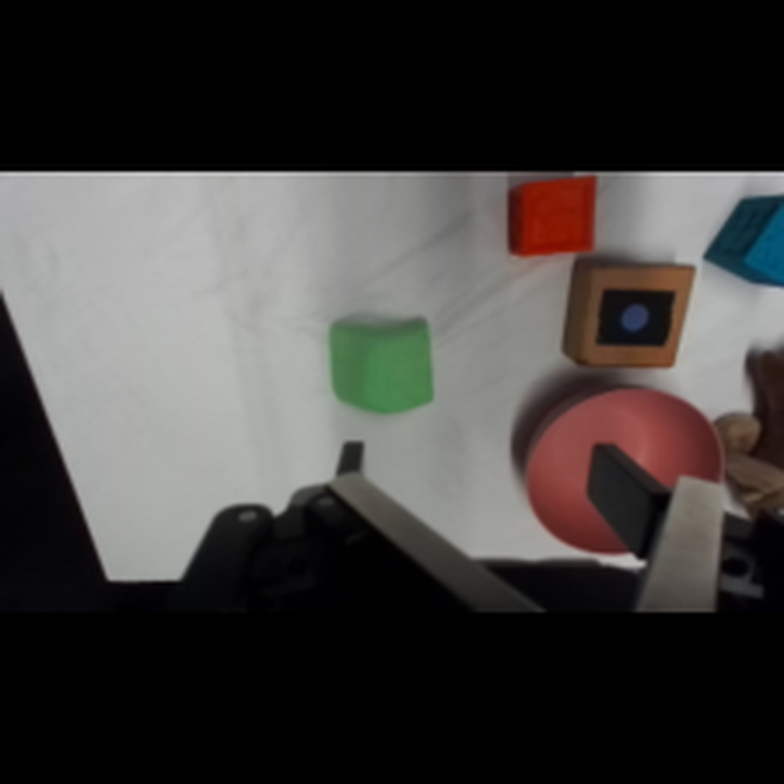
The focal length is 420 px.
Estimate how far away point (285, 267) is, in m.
0.404
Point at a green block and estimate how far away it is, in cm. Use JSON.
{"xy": [379, 365], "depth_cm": 38.6}
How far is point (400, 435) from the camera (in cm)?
45.7
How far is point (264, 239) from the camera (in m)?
0.397
